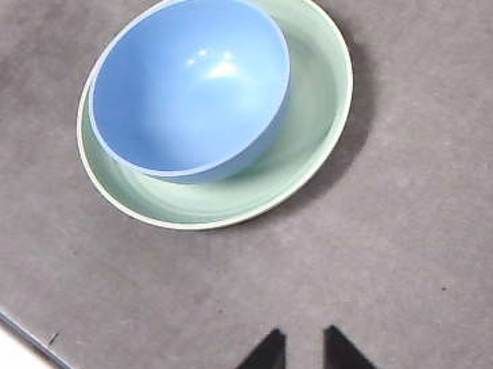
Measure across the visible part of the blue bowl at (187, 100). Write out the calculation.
Real size ≈ 12.8 cm
Edges: (90, 89), (286, 89)
Size in the image = 286 - 90 = 196 px
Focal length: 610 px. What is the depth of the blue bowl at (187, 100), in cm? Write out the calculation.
Distance from the camera = focal length × real size / size in the image = 610 × 12.8 / 196 = 39.8 cm
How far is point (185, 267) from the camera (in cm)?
40.2
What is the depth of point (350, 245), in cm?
38.3
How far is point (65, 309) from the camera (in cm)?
40.8
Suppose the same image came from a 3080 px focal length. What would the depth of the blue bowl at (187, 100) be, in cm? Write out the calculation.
Distance from the camera = focal length × real size / size in the image = 3080 × 12.8 / 196 = 201.1 cm
